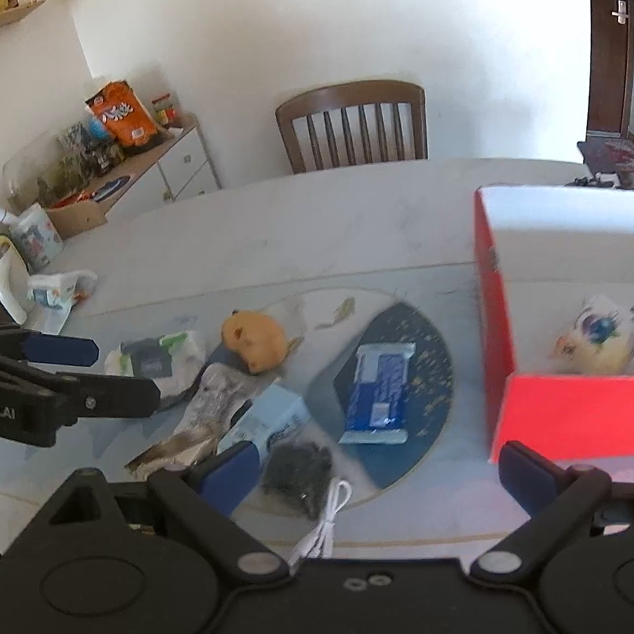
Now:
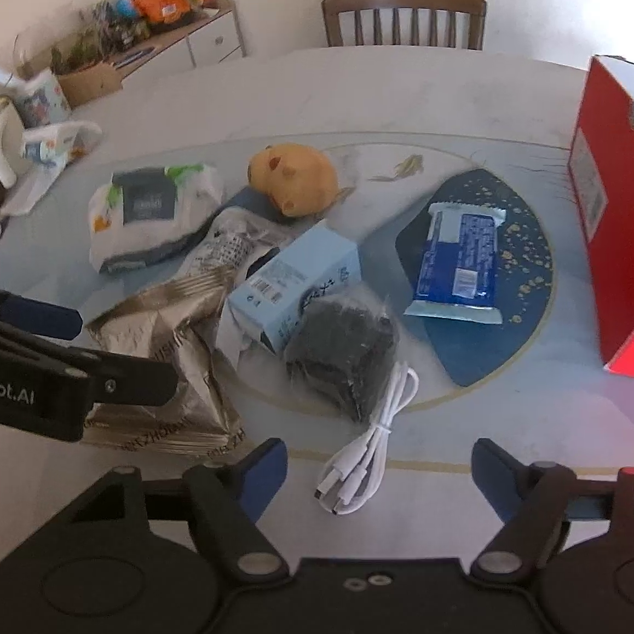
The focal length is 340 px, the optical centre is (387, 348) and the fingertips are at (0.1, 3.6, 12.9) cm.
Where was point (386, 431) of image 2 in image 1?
[331, 524]
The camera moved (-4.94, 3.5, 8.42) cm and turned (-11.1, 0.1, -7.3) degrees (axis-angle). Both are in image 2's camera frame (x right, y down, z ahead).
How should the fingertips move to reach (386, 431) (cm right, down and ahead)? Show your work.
Same point in image 1: (331, 524)
Lens distortion: too large to triangulate
Estimated depth ≈ 14.2 cm
Right of the camera = (x - centre x) · depth / focal length = (386 - 387) · 14.2 / 340 = 0.0 cm
Down from the camera = (y - centre y) · depth / focal length = (431 - 348) · 14.2 / 340 = 3.5 cm
Offset = (right, down, depth) - fingertips = (0.0, 3.5, 14.2) - (0.1, 3.6, 12.9) = (-0.1, -0.1, 1.3) cm
Between the fingers? maybe
